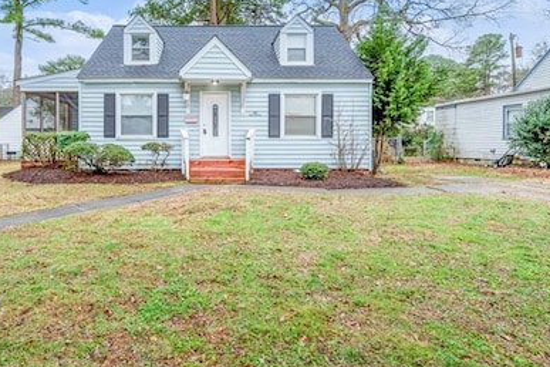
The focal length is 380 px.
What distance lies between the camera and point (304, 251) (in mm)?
4407

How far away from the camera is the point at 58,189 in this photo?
317 inches

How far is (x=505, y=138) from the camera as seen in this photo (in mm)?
17893

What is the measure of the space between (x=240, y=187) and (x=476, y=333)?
6576 mm

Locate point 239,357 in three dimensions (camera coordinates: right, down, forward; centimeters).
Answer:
(-24, 105, 244)

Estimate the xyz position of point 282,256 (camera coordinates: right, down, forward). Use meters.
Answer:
(0.04, 0.75, 4.17)

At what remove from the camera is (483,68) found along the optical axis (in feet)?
111

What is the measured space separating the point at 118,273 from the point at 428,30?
840 inches

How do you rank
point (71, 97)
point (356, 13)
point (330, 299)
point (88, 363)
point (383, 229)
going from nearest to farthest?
1. point (88, 363)
2. point (330, 299)
3. point (383, 229)
4. point (71, 97)
5. point (356, 13)

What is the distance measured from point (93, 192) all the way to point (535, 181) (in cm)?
1188

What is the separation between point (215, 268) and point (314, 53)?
10.7 metres

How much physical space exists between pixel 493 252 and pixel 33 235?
5404 mm

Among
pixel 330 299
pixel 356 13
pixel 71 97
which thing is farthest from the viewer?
pixel 356 13

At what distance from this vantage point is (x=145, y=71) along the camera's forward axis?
36.4 feet

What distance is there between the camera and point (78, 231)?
4805 millimetres

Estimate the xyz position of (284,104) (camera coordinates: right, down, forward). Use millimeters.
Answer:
(246, -2534, 11989)

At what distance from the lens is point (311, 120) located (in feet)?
40.0

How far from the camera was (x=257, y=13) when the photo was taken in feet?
67.9

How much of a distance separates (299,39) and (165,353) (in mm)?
11605

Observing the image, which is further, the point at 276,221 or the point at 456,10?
the point at 456,10

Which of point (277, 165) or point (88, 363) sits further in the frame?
point (277, 165)

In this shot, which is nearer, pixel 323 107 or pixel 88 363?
pixel 88 363

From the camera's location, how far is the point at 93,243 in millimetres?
4272
